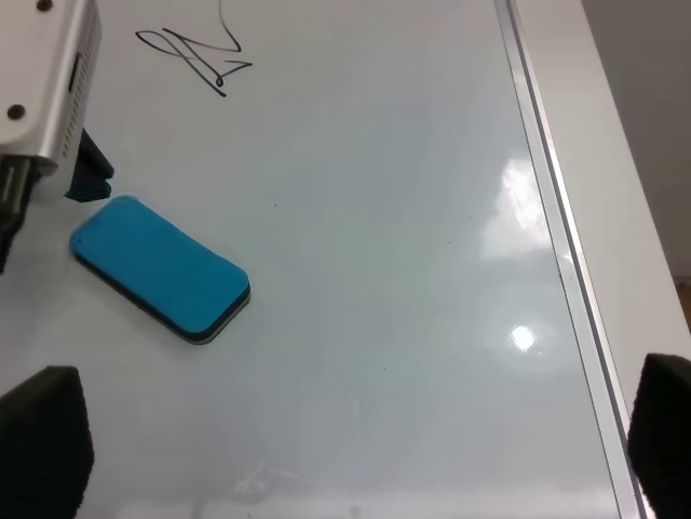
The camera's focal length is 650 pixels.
| the point at 200,137 z distance from camera | 0.483 metres |
| range the point at 558,52 to the eraser seen at 160,269 | 0.407 metres |
